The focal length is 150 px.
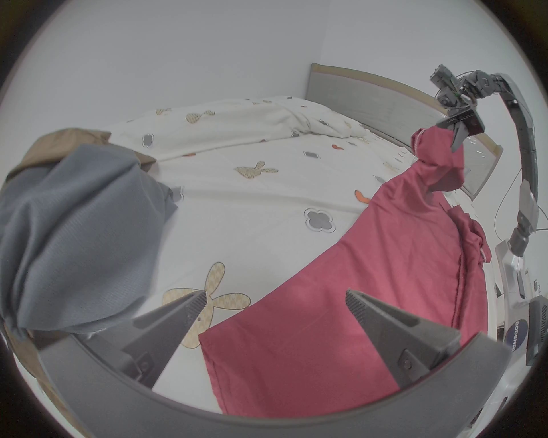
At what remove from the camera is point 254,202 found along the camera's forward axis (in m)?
0.22

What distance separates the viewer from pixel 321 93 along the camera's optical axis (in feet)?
3.15

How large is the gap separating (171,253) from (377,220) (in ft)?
0.93

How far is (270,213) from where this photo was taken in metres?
0.21

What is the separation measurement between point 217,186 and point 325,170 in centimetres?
23.2

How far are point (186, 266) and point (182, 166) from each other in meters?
0.24

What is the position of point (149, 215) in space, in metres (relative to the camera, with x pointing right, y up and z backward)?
(-0.134, 0.005, -0.130)

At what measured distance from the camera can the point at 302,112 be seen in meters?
0.46

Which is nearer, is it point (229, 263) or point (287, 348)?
point (287, 348)

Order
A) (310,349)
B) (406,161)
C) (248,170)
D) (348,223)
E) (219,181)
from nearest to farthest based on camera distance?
1. (310,349)
2. (348,223)
3. (219,181)
4. (248,170)
5. (406,161)

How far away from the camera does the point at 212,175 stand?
25.7 cm

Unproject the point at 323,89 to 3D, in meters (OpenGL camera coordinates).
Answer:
(0.400, 1.062, -0.925)

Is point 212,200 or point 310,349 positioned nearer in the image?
point 310,349

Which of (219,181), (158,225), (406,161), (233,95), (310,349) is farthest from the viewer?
(233,95)

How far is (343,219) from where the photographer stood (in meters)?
0.21

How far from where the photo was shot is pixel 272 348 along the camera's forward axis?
0.10 meters

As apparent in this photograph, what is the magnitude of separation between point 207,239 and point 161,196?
3.44 inches

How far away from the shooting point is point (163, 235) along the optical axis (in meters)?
0.16

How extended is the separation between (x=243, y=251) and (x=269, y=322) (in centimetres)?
7.9

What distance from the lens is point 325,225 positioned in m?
0.20

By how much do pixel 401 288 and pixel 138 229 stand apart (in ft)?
0.96

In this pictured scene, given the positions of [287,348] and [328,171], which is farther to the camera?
[328,171]

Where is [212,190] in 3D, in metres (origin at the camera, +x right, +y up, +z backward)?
(-0.098, 0.046, -0.224)
